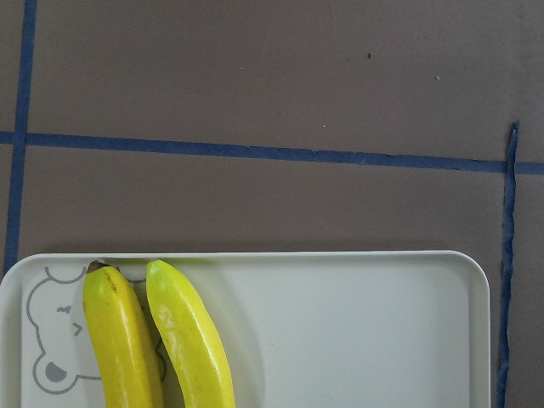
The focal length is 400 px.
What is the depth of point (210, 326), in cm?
29.3
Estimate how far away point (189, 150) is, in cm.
32.1
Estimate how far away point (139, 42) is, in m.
0.321
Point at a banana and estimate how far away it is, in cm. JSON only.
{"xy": [188, 331], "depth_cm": 28.4}
